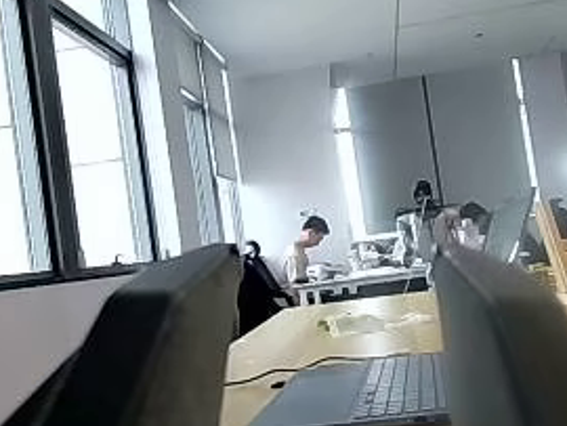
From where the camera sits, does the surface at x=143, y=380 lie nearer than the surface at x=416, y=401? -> Yes.
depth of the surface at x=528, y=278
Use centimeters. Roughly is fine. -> That's 8 centimeters.
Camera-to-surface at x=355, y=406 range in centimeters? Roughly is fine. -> It's roughly 62 centimeters from the lens.
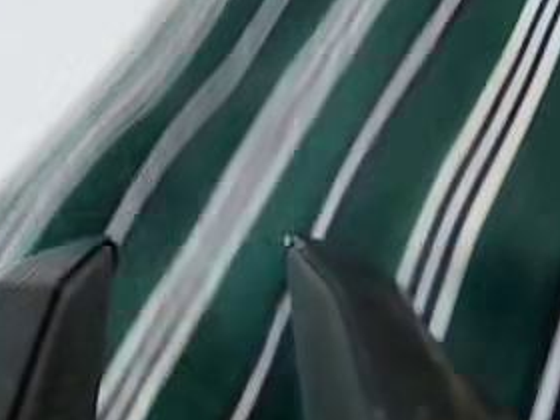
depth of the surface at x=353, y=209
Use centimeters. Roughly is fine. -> That's 14 centimeters.
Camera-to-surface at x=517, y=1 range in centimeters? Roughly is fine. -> It's roughly 17 centimeters from the lens.
